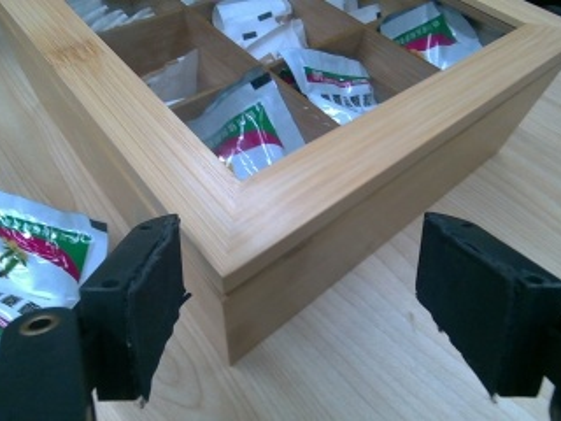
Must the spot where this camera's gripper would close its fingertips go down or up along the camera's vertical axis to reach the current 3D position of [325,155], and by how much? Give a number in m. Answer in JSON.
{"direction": "up", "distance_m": 0.025}

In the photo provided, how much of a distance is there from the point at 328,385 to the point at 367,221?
0.247 feet

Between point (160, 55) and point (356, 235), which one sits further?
point (160, 55)

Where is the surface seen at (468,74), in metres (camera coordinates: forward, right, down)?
(0.168, 0.082, -0.059)

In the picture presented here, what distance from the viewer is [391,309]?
0.636 feet

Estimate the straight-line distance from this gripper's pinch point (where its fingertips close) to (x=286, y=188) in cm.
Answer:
1.5

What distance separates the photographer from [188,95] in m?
0.227

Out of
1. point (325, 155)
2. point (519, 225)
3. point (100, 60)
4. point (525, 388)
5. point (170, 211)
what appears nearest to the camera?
point (525, 388)

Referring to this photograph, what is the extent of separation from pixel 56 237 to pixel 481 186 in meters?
0.247

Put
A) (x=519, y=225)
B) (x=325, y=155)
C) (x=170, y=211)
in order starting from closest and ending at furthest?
(x=170, y=211)
(x=325, y=155)
(x=519, y=225)

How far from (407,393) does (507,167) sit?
0.171m

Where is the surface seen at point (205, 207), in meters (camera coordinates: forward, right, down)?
(0.113, -0.022, -0.001)

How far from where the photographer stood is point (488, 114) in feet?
0.582

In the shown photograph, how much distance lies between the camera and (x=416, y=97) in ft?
0.503

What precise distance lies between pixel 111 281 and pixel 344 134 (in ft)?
0.315

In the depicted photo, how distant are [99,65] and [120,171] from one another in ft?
0.152

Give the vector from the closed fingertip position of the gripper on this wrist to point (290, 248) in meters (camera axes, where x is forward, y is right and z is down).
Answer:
(0.004, -0.002, 0.005)

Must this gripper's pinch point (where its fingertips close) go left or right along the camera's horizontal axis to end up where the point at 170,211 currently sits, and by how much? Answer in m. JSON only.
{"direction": "left", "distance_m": 0.036}

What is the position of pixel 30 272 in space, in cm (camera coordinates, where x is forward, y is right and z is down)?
(17.8, -12.0, 3.0)

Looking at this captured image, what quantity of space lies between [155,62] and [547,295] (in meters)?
0.209

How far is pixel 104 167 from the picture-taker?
17.0cm

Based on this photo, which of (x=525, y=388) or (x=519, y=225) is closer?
(x=525, y=388)

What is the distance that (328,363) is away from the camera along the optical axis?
0.176m

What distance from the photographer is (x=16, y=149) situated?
0.769 feet

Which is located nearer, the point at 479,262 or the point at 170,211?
the point at 479,262

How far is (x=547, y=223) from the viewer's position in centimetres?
23.4

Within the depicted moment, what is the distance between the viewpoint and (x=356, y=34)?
0.664 feet
